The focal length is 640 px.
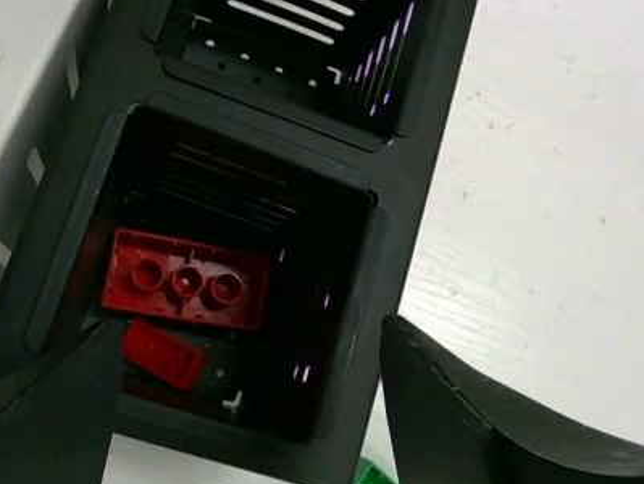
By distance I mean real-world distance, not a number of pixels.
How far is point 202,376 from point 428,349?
0.17 meters

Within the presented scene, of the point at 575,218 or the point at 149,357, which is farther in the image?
the point at 575,218

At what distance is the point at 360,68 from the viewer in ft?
0.89

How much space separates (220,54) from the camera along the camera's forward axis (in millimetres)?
298

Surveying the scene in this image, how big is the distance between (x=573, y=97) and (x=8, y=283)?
333 millimetres

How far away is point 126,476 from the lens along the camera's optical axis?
27.5 cm

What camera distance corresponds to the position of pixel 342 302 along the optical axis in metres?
0.19

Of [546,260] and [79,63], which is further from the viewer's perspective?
[546,260]

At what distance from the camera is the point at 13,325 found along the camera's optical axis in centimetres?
15.5

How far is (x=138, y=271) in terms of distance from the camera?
0.26m

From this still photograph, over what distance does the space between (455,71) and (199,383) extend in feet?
0.54

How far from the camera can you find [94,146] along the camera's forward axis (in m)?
0.17

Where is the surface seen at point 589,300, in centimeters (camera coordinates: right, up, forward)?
(14.8, -3.3, 36.3)

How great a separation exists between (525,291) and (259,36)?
193 mm

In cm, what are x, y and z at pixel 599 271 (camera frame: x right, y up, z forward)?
(15.5, -1.7, 36.8)

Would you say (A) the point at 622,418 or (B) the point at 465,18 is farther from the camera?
(A) the point at 622,418

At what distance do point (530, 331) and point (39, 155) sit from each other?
26.2cm

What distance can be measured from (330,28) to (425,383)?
202 millimetres

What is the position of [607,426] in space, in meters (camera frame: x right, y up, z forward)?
(0.154, -0.100, 0.354)

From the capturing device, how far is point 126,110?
172 mm

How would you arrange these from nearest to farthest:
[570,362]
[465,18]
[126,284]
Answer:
[465,18] < [126,284] < [570,362]

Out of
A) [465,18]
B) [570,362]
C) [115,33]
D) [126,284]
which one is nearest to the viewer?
[115,33]

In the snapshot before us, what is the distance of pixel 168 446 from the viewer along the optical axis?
163 millimetres
